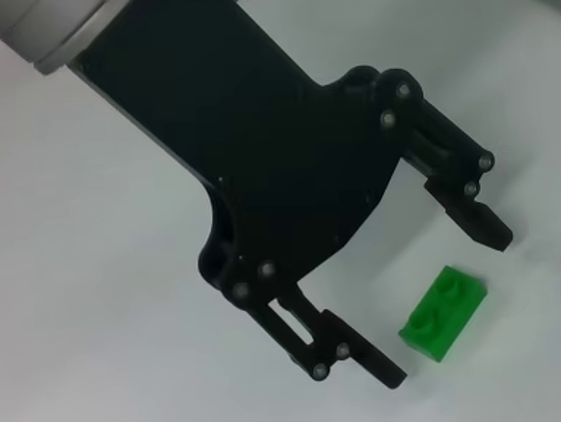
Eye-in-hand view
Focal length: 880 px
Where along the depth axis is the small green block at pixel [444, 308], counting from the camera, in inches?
12.1 in
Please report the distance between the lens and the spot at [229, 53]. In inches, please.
9.4 in
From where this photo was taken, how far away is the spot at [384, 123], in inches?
10.3 in
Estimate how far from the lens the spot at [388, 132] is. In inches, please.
10.3 in
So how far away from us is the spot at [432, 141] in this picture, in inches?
10.9 in
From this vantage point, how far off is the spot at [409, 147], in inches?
10.7 in
